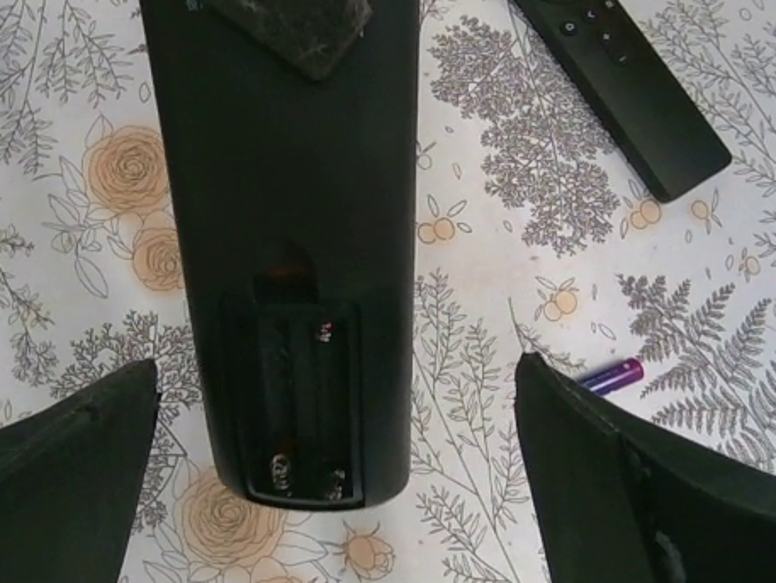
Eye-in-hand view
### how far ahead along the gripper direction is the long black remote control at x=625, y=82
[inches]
approx. 7.1 inches

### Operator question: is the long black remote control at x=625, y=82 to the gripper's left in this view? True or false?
false

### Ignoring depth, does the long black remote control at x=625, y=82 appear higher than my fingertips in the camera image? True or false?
true

